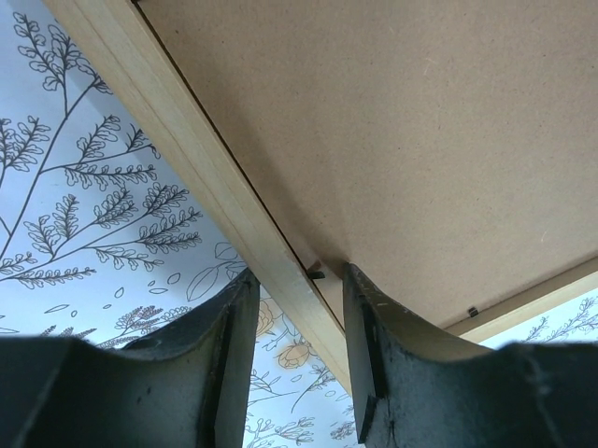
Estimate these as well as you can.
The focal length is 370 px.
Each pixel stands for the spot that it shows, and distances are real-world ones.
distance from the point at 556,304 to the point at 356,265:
11.9 cm.
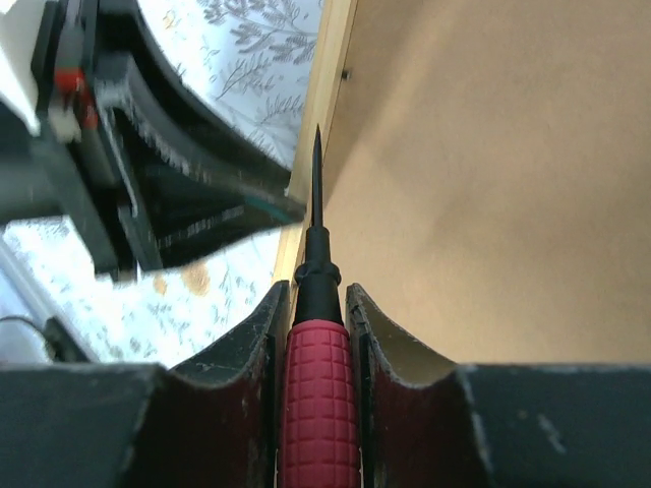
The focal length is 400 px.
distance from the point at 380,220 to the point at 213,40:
15.7 cm.
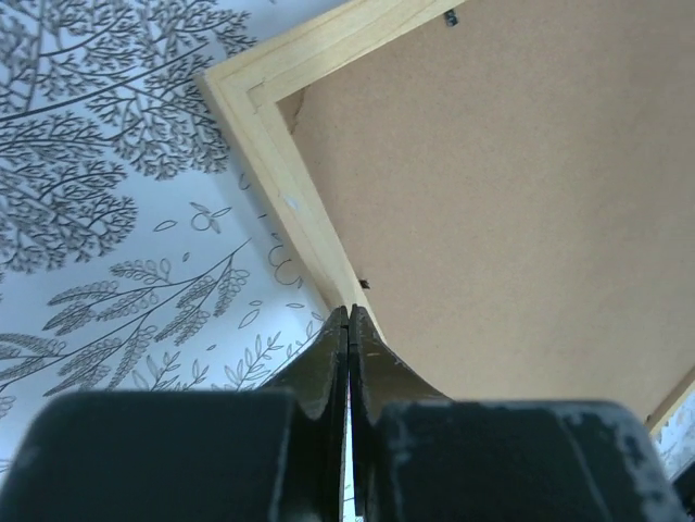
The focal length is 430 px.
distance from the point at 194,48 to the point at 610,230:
24.0 cm.
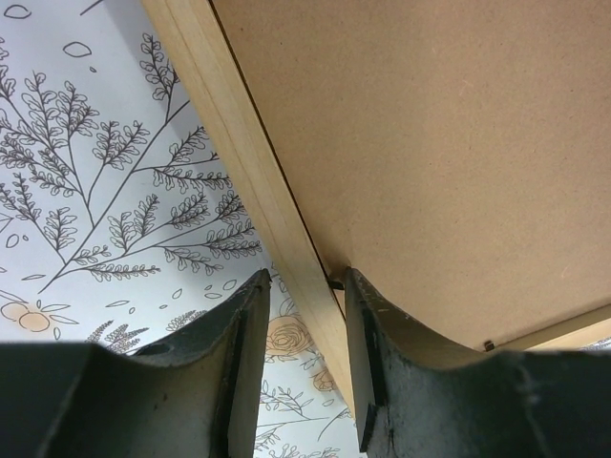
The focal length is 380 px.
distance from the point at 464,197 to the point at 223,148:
9.1 cm.
